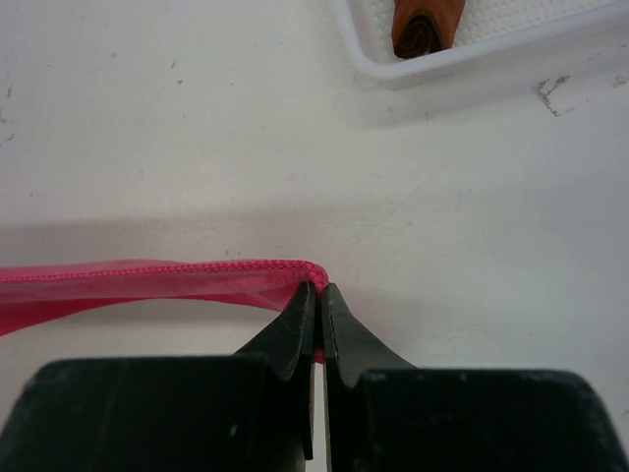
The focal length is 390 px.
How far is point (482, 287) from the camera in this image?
16.40 inches

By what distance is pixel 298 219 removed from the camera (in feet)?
1.49

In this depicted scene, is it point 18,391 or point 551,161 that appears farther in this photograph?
point 18,391

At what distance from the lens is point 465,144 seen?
0.43 meters

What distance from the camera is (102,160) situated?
1.638ft

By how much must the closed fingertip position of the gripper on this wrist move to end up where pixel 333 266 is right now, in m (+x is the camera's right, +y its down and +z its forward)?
(0.014, 0.010, 0.292)

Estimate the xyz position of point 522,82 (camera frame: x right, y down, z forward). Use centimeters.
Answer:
(22.7, -18.1, 43.3)

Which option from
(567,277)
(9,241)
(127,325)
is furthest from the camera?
(9,241)

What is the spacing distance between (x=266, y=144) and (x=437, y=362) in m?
0.32

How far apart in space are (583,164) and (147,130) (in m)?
0.52

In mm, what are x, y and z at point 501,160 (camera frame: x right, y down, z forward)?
(200, -91, 428)

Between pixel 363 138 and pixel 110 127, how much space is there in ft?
1.09

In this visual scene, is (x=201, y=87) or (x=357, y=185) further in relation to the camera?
(x=201, y=87)

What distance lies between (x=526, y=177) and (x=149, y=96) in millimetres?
471

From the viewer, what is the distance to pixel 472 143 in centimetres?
43.4

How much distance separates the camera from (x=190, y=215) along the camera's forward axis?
1.552ft

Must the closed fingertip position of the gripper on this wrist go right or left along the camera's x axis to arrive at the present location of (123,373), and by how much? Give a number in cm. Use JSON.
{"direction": "left", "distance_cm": 1.6}

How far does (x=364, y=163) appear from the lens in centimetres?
45.0

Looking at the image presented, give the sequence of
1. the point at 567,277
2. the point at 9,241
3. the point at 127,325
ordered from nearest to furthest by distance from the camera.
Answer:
the point at 567,277 → the point at 127,325 → the point at 9,241

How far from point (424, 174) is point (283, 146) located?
0.554 feet

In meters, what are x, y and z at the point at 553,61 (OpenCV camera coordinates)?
(0.261, -0.204, 0.431)

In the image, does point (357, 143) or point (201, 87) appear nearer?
point (357, 143)

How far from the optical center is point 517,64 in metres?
0.44

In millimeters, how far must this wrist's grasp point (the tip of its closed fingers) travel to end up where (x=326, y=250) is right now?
296

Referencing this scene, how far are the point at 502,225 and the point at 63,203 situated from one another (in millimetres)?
543

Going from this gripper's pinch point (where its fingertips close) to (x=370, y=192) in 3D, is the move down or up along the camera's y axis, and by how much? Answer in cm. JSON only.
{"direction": "up", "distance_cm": 7.5}

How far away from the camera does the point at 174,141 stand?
0.49m
